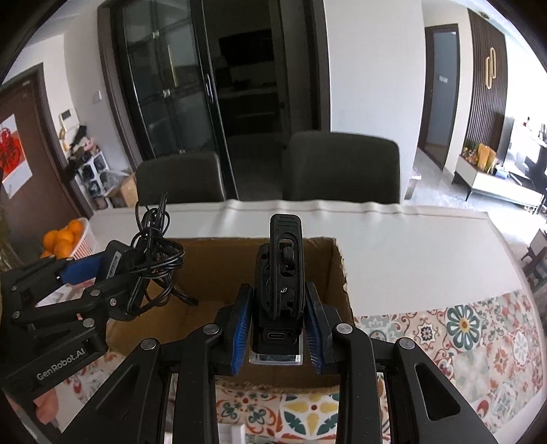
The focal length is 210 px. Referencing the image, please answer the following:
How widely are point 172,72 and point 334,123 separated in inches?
46.18

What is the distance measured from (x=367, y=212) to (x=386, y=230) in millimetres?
68

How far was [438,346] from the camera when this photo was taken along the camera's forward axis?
23.0 cm

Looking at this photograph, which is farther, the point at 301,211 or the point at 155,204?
the point at 155,204

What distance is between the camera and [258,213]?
512 mm

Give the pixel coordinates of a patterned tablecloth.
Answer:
(461,342)

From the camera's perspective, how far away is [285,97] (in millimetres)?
1239

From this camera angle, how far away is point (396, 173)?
58.1cm

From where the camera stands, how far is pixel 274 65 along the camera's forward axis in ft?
7.914

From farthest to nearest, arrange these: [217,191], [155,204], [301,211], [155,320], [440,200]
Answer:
[440,200] → [155,204] → [217,191] → [301,211] → [155,320]

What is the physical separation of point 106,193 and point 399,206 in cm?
205.8

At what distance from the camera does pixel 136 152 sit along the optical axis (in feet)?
4.609

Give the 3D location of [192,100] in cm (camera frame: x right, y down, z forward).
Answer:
(-58.2, -93.9, 116.0)

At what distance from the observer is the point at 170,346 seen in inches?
2.68

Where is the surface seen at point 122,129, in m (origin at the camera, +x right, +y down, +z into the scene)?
(-1.234, -0.848, 1.193)

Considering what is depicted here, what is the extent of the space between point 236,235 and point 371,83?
1155mm

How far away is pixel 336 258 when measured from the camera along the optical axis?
0.686 ft

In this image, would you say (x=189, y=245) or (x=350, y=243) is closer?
(x=189, y=245)
